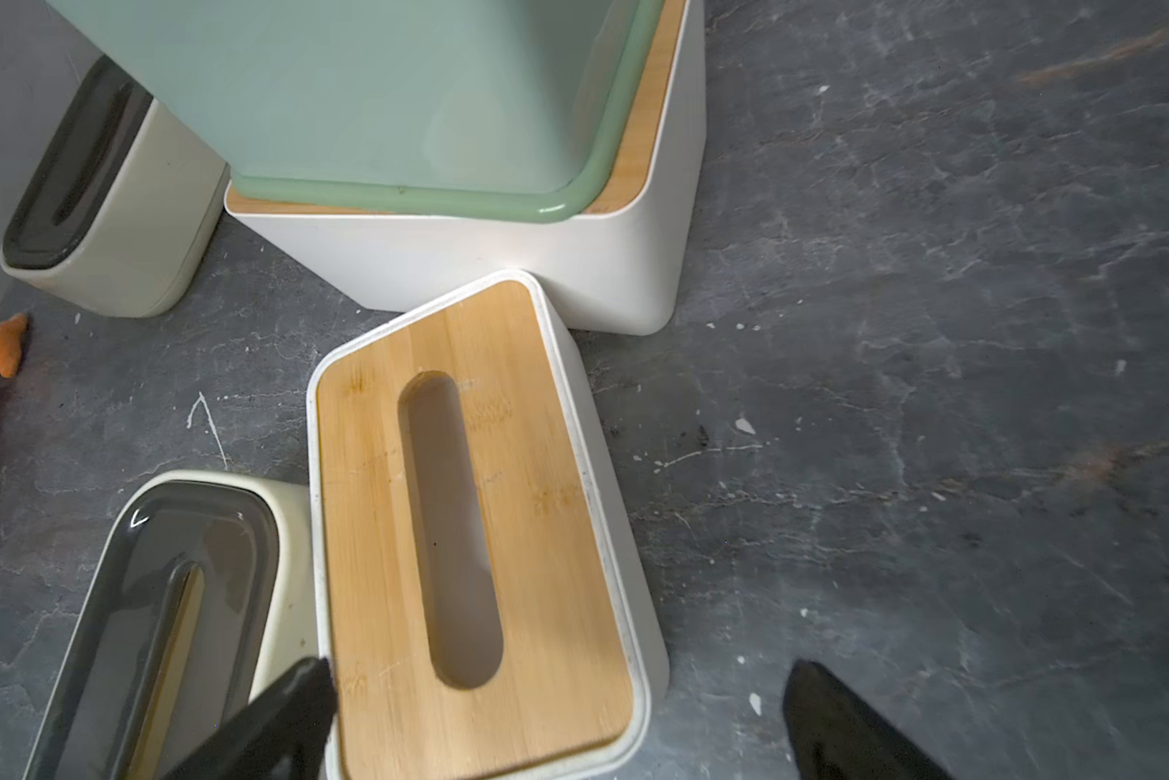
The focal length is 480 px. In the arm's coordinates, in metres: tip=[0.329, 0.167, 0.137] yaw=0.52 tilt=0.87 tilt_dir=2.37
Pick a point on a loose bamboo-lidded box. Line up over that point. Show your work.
Loose bamboo-lidded box: at (470, 543)
Spot straight below the gripper: (633, 652)
Error right in the picture ≈ -0.064 m
Error up in the picture ≈ 0.033 m
Picture right, in the arm's axes = (cos(yaw), sin(yaw)) = (cos(0.52), sin(0.52)) = (0.868, 0.497)
Picture up, in the arm's axes = (-sin(yaw), cos(yaw)) = (-0.497, 0.868)
Move = error right × picture right + error up × picture up = -0.064 × (0.868, 0.497) + 0.033 × (-0.497, 0.868) = (-0.072, -0.003) m
Target = tip + move = (0.329, 0.167) + (-0.072, -0.003) = (0.257, 0.164) m
Length of the move = √((-0.072)² + (-0.003)²) = 0.072 m
Lined up already (within 0.02 m)? 0.072 ≥ 0.02, so no
